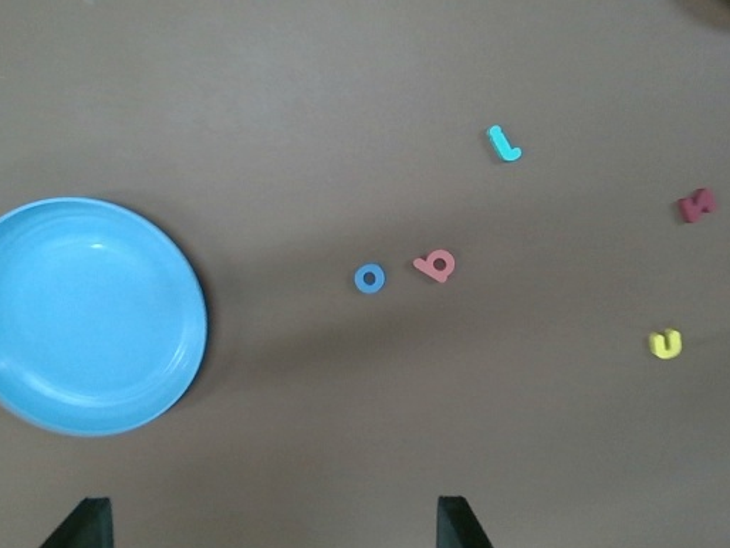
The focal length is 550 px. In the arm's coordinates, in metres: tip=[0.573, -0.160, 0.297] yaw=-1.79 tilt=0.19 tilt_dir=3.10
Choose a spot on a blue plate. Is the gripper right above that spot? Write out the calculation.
Blue plate: pixel (80, 315)
Spot straight below the gripper: (285, 275)
Gap right in the picture ≈ -0.171 m
Gap up in the picture ≈ -0.027 m
Picture right, in the arm's axes = (cos(yaw), sin(yaw)) = (cos(-1.79), sin(-1.79)) = (-0.217, -0.976)
Picture up, in the arm's axes = (-sin(yaw), cos(yaw)) = (0.976, -0.217)
Move = gap right × picture right + gap up × picture up = -0.171 × (-0.217, -0.976) + (-0.027) × (0.976, -0.217) = (0.011, 0.173) m
Target = tip + move = (0.573, -0.160) + (0.011, 0.173) = (0.584, 0.013) m
Length of the move = √(0.011² + 0.173²) = 0.173 m
Lined up (within 0.02 m)? 0.173 ≥ 0.02, so no
